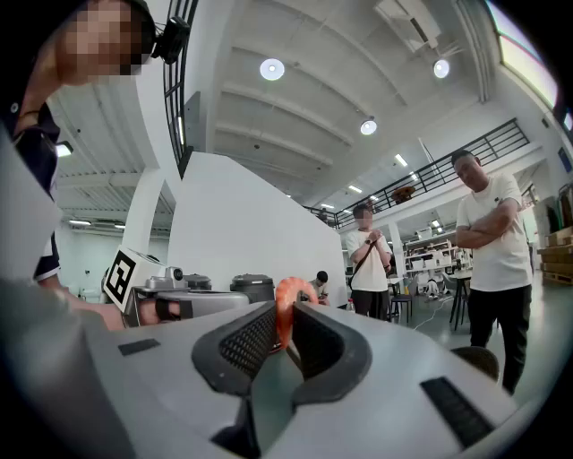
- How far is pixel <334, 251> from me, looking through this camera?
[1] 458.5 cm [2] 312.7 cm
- [2]
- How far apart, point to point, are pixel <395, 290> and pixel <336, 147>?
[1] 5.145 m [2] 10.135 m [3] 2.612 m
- [1]
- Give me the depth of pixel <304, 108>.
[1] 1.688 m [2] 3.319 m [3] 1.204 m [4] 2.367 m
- [2]
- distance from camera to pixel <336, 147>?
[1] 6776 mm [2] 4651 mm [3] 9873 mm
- [2]
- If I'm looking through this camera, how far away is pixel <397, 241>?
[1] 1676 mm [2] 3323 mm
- [2]
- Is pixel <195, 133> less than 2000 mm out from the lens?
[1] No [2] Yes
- [1]
